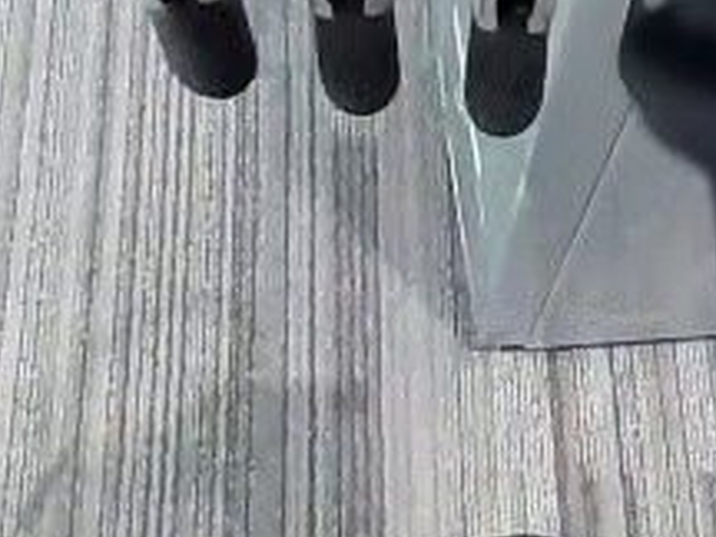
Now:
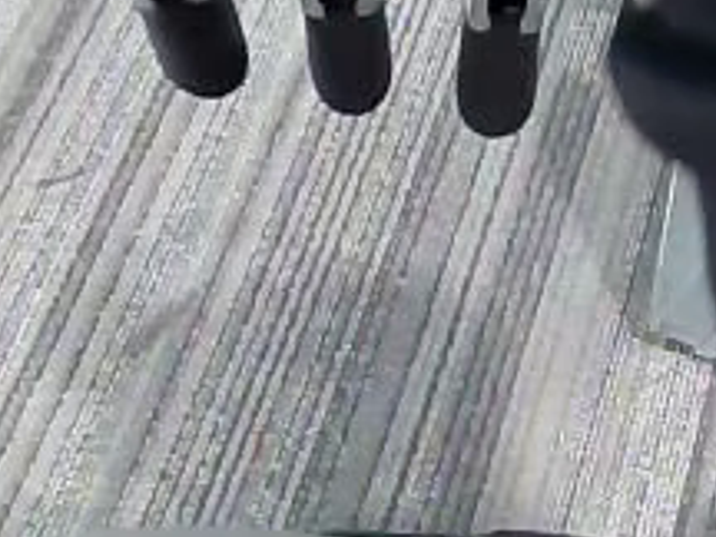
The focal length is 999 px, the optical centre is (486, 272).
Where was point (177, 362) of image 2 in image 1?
[71, 521]
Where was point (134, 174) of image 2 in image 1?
out of view
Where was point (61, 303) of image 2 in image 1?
out of view
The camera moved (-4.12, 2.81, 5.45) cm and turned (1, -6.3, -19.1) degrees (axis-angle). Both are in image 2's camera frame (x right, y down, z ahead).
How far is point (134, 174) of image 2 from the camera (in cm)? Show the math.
Same point in image 1: out of view, so can't triangulate
Depth ≈ 55.8 cm
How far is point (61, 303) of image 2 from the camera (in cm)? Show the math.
Same point in image 1: out of view, so can't triangulate
Depth ≈ 53.3 cm
